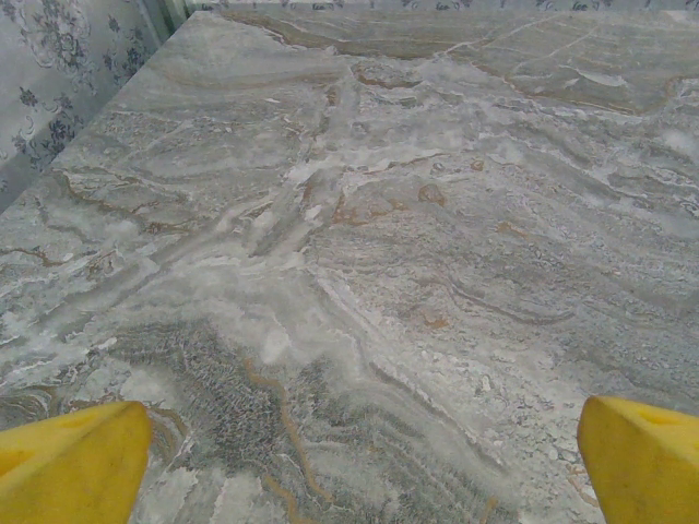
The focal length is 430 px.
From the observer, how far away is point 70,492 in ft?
0.227

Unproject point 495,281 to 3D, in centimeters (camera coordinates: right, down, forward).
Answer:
(6.1, 0.8, 18.6)

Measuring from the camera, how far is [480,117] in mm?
259

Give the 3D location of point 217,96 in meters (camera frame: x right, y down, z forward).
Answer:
(-0.096, -0.116, 0.298)

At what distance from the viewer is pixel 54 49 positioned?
0.317 meters

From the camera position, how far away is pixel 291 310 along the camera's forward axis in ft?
0.605

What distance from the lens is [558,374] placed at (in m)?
0.158

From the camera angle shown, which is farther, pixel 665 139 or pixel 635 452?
pixel 665 139

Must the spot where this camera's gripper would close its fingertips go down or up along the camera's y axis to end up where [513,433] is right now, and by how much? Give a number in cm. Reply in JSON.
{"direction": "down", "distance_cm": 2.4}

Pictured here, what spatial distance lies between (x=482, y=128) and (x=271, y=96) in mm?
143

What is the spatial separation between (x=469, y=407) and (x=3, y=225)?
0.258 m

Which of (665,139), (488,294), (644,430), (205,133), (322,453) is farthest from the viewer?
(205,133)

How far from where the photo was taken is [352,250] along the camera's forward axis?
20.3cm

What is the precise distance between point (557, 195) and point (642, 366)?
3.61 inches

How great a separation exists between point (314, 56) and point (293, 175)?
5.37 inches

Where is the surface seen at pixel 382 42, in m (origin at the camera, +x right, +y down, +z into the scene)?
(0.022, -0.170, 0.329)

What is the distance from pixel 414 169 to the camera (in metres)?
0.234

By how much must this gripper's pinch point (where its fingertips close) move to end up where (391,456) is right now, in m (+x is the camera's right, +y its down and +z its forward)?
(0.011, 0.031, 0.052)

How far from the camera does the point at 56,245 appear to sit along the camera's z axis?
220 mm

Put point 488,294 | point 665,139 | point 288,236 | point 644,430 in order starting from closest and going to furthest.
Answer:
1. point 644,430
2. point 488,294
3. point 288,236
4. point 665,139

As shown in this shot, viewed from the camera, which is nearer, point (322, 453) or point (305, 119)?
point (322, 453)

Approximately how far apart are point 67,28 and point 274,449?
35.8cm

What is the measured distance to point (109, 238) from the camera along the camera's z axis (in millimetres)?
221

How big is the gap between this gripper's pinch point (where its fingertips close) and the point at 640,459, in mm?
52

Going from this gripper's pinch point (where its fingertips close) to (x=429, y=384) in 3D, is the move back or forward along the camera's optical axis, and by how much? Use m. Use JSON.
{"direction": "forward", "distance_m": 0.067}

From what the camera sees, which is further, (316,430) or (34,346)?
(34,346)

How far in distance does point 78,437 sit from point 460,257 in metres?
0.159
